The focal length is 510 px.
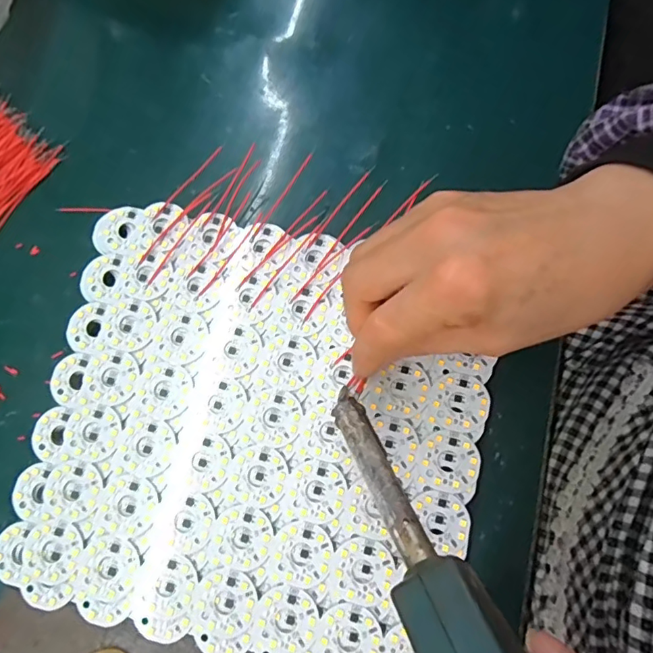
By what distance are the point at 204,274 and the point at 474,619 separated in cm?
21.4

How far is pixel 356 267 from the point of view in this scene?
235 millimetres

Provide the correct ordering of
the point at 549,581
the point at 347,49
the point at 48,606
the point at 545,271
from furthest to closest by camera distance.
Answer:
the point at 347,49 > the point at 549,581 > the point at 48,606 > the point at 545,271

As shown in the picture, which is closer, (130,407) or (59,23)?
(130,407)

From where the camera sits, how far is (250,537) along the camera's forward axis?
253 millimetres

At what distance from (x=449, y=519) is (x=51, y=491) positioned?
0.676ft

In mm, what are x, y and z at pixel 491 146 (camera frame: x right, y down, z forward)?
(103, -113, 332)

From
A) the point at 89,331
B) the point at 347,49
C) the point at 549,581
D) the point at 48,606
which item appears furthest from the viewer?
the point at 347,49

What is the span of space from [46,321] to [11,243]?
0.058 m

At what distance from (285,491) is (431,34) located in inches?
12.25

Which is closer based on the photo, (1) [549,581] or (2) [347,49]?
(1) [549,581]

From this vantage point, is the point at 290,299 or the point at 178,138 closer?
the point at 290,299

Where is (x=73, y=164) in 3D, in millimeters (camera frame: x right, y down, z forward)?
(-165, -105, 327)

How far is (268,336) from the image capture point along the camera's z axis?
28.1 centimetres

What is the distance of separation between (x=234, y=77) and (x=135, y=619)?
0.328 metres

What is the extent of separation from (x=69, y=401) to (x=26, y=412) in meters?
0.036

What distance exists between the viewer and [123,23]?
353mm

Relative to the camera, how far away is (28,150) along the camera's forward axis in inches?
12.76

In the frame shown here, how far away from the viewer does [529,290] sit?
7.75 inches

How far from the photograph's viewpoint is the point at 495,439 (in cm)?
28.3

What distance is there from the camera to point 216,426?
267 mm

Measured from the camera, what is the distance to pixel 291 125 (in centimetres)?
33.0

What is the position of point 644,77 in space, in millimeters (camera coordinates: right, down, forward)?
(319, -250, 544)
